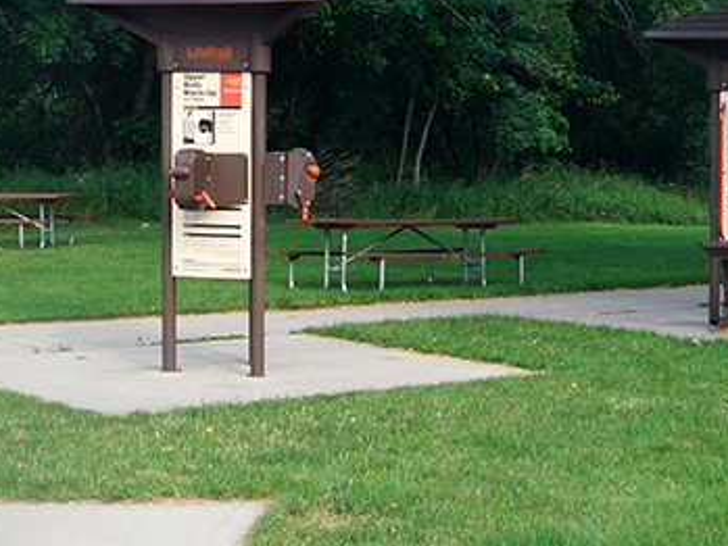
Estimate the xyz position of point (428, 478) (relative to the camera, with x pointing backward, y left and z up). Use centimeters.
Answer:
(-654, -28, -89)

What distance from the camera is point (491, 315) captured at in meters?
13.0

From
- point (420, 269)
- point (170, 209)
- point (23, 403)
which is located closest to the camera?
point (23, 403)

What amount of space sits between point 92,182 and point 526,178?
10397 millimetres

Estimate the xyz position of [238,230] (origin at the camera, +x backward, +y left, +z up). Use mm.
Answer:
(-10141, 840, 288)

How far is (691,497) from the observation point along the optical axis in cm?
612

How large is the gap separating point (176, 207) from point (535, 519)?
5.15 metres

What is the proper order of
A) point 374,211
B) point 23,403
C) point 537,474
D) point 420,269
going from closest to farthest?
1. point 537,474
2. point 23,403
3. point 420,269
4. point 374,211

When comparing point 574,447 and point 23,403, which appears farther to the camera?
point 23,403

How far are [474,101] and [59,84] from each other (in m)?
9.16

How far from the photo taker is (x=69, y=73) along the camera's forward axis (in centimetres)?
3257

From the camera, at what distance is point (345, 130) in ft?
118

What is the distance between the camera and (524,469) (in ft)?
22.1

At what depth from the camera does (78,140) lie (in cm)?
3361

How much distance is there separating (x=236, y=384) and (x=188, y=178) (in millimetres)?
1454

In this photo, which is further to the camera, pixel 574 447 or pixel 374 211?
pixel 374 211

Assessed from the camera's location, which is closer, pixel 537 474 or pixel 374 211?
pixel 537 474

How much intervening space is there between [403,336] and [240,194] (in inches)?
86.9

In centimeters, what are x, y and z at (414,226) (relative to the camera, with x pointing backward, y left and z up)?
(-1676, -56, 52)

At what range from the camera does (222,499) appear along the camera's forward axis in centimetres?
630

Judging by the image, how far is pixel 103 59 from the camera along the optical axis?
32.7m

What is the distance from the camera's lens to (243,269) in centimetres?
1011

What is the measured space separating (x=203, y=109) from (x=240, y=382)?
1882 millimetres
